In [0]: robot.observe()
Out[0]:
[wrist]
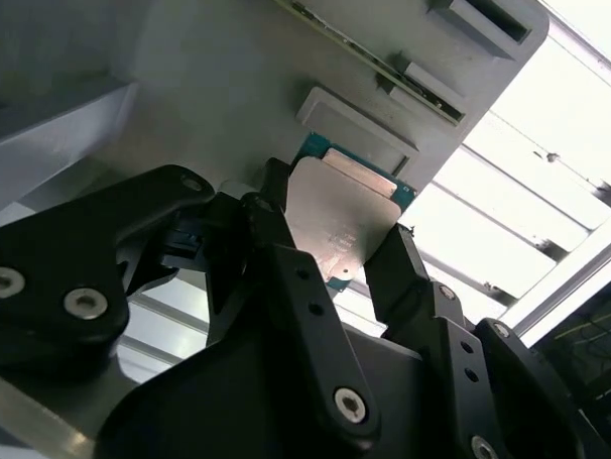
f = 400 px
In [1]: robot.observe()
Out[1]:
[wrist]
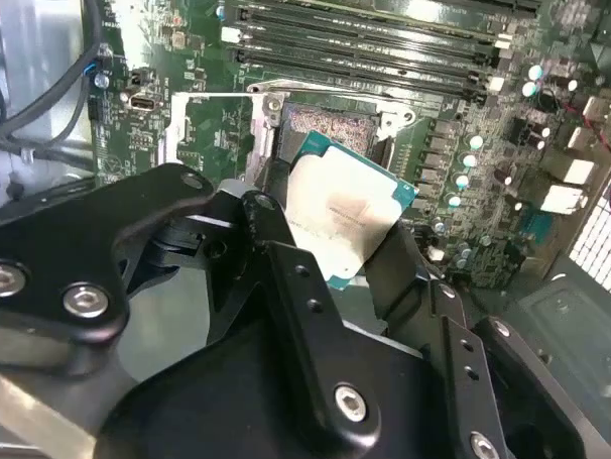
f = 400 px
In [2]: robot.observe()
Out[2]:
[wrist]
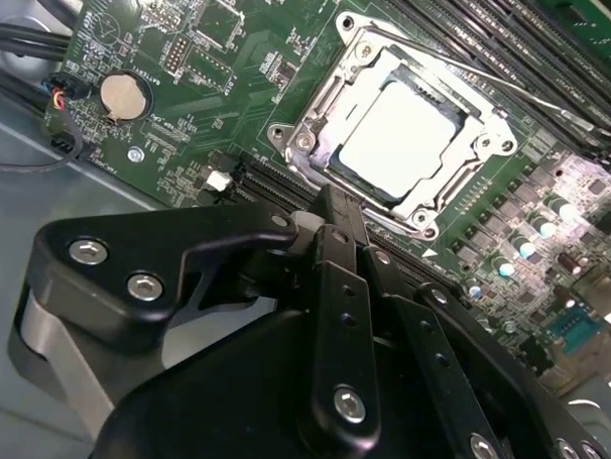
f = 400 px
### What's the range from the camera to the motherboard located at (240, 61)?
About 17.6 centimeters

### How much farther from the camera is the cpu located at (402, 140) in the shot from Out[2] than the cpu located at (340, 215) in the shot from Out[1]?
3.9 centimeters

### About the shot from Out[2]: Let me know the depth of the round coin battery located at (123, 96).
About 17.8 centimeters

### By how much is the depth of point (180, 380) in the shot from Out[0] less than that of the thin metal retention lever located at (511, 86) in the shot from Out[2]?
11.3 centimeters

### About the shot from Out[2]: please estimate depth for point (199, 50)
About 17.5 centimeters

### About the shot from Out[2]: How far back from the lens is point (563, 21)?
About 16.1 centimeters

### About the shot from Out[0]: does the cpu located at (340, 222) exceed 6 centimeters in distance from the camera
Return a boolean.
True

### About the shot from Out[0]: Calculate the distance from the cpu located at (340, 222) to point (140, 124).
About 11.2 centimeters

